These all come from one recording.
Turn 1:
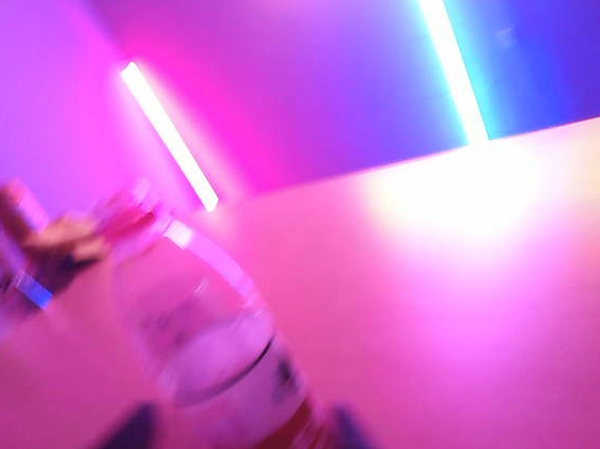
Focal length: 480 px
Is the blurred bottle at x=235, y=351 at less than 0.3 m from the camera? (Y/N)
Y.
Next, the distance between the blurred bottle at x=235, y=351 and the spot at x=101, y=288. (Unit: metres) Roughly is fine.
0.8 m.
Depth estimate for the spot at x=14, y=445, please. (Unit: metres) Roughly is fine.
0.5 m.
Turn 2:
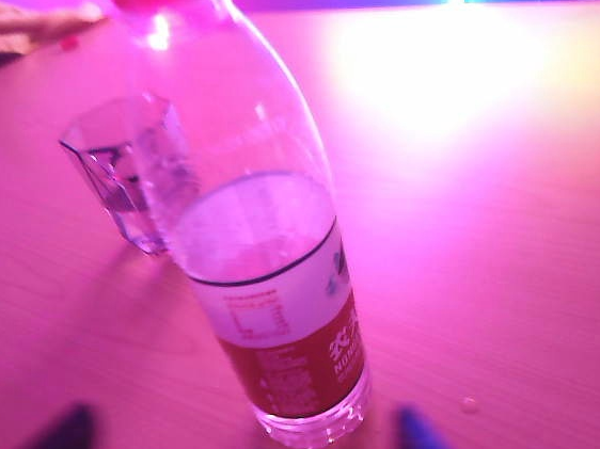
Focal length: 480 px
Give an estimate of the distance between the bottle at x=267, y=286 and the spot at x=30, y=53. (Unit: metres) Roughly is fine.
1.0 m.
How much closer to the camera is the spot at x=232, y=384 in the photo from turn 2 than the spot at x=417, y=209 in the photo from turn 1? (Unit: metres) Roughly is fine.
0.3 m.
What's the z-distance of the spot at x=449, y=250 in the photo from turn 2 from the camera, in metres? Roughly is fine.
0.3 m.
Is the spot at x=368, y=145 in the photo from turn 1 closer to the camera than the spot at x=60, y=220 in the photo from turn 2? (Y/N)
N.
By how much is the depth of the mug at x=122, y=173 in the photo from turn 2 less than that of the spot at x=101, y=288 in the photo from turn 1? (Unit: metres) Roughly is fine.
0.6 m.
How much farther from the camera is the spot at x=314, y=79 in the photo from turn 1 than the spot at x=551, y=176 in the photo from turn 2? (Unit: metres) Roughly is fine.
1.7 m.
